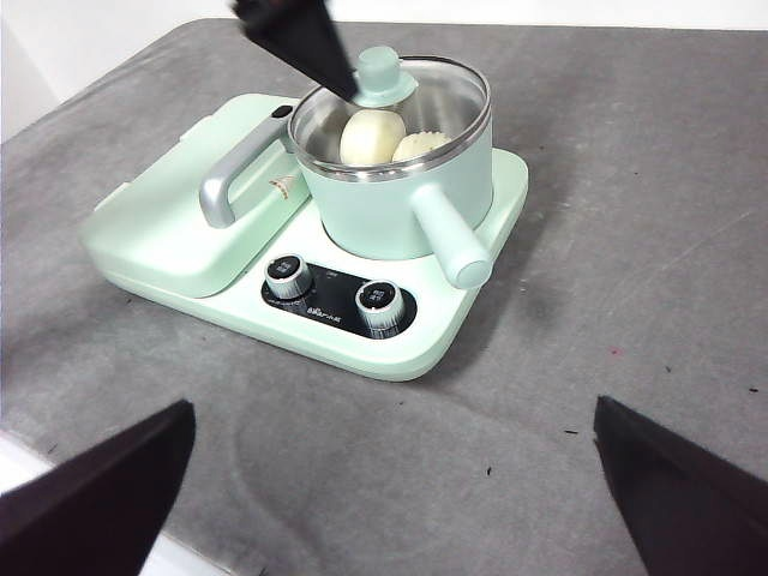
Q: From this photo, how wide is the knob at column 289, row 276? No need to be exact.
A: 0.03 m
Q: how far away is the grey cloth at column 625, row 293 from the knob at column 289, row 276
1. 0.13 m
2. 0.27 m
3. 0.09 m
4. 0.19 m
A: 2
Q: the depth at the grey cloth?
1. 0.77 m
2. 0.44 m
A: 2
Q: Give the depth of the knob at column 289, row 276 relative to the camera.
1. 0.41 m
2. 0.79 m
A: 1
